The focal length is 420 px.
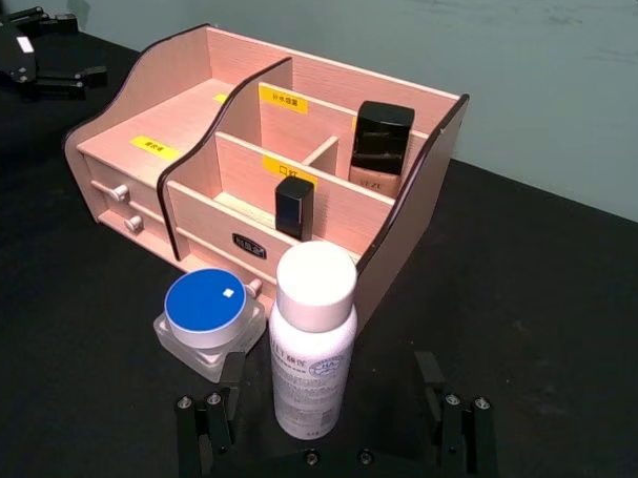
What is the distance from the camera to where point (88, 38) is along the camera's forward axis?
743 millimetres

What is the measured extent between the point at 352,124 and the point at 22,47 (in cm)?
30.4

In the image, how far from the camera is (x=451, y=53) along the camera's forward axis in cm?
44.9

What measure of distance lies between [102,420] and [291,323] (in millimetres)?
175

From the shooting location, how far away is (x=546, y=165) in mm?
469

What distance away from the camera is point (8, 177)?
0.443 meters

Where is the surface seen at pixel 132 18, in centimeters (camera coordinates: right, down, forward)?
(-31.2, -37.1, 67.8)

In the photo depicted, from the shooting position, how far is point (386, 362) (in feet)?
1.009

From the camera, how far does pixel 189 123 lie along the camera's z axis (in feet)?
1.251

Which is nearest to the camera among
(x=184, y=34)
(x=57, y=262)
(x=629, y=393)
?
(x=629, y=393)

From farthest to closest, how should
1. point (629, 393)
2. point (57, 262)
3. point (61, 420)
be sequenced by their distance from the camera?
point (57, 262) > point (629, 393) > point (61, 420)

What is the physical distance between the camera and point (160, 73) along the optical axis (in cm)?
39.1

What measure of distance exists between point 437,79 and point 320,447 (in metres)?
0.404

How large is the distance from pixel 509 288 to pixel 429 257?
7.2 centimetres

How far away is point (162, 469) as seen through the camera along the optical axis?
0.250m

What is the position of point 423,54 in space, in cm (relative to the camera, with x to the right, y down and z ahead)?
(11.8, -21.0, 46.6)

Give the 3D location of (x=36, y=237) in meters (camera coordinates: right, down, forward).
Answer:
(-0.266, -0.001, 0.380)

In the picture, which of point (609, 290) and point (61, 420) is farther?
point (609, 290)

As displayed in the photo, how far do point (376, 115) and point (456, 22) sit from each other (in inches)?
9.21

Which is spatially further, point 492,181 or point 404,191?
point 492,181

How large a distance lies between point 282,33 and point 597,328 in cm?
48.9

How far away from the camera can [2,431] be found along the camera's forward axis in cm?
26.0

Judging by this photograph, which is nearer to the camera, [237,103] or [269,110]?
[237,103]
